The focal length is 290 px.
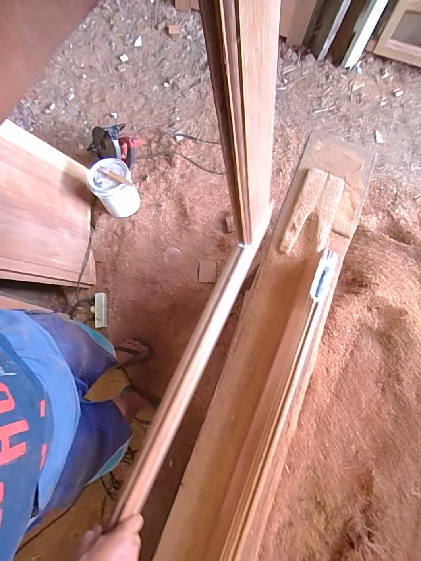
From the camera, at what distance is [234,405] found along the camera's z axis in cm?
64.8

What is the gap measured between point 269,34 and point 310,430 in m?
0.730

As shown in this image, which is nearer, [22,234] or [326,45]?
[22,234]

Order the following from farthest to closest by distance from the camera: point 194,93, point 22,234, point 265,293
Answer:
1. point 194,93
2. point 22,234
3. point 265,293

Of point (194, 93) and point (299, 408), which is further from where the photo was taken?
point (194, 93)

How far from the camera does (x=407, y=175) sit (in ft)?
5.043

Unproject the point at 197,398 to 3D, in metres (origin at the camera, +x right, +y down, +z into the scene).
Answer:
(-0.059, 0.523, 1.278)

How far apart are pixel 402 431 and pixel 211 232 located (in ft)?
3.464

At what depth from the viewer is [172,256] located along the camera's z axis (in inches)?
54.15

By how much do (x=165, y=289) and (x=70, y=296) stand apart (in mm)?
455

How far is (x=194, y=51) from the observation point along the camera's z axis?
5.720 feet

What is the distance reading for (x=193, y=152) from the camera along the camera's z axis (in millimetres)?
1552

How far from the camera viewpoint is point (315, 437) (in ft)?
2.206

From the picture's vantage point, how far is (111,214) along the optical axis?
4.614ft

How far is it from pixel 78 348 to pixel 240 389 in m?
0.380

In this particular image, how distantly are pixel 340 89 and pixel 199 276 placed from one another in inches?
53.83

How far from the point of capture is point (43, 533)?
44.92 inches

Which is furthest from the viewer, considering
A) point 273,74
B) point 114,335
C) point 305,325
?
point 114,335

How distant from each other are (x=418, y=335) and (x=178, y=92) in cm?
167.1

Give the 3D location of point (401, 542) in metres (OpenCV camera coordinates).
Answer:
(0.405, 0.558, 0.614)

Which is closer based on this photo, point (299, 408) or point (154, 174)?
point (299, 408)

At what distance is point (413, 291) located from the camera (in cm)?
92.6

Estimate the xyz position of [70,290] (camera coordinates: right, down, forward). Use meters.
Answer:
(-0.660, 0.046, 1.358)
